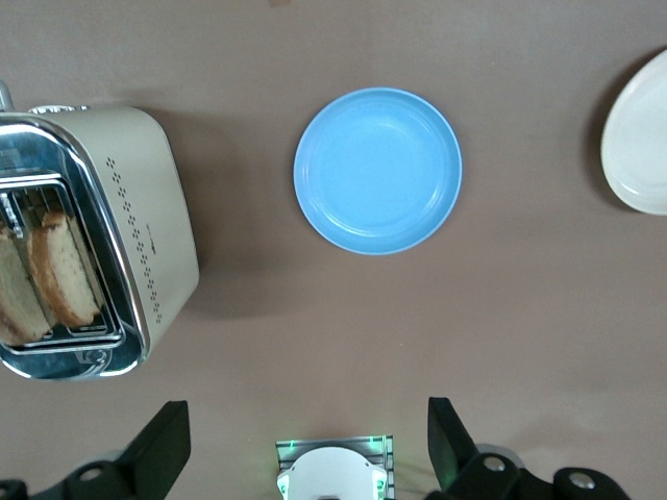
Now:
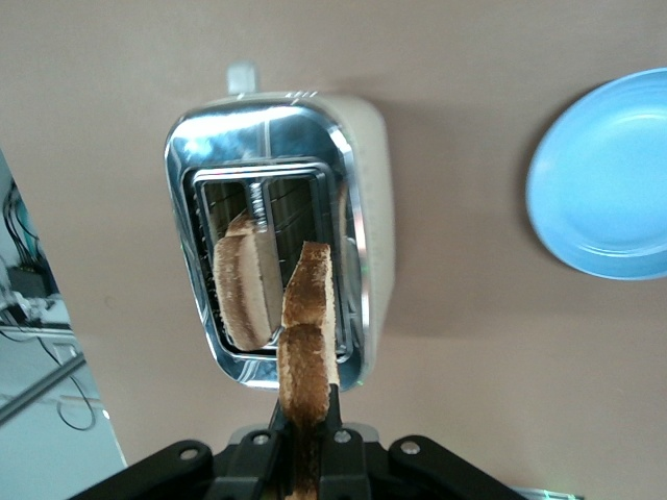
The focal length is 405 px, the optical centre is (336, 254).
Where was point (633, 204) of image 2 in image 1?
[378, 193]
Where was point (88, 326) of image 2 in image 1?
out of view
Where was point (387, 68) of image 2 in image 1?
[164, 82]
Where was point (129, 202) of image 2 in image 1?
out of view
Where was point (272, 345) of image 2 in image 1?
[52, 338]
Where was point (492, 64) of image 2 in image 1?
[253, 79]
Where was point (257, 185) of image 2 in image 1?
[5, 195]
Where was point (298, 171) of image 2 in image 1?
[42, 182]
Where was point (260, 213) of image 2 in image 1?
[14, 219]
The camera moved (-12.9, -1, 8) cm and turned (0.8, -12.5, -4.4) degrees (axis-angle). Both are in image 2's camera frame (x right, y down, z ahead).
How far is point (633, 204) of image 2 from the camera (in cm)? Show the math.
In image 1: (378, 193)
Lens distortion: small
Without the rotation = (378, 193) rotated by (-0.8, 12.5, 4.4) degrees = (475, 203)
Disparity in x = 475 - 633 = -158 px
Pixels from centre = 475 - 336 = 139 px
Depth = (focal length × move right - pixels from centre × move ahead) / disparity = (405 × (-12.9) - 139 × 8) / (-158) = (-5224.5 - 1112) / (-158) = -6336.5 / (-158) = 40.1 cm
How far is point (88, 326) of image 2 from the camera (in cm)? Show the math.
In image 1: out of view, so can't triangulate
Depth ≈ 65.0 cm
